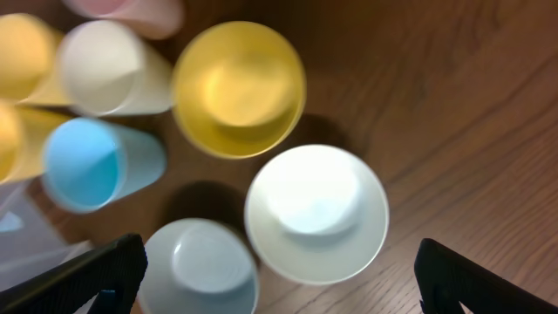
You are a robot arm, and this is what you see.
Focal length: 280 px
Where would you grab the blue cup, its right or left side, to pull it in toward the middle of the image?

Right

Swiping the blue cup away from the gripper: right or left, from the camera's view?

Left

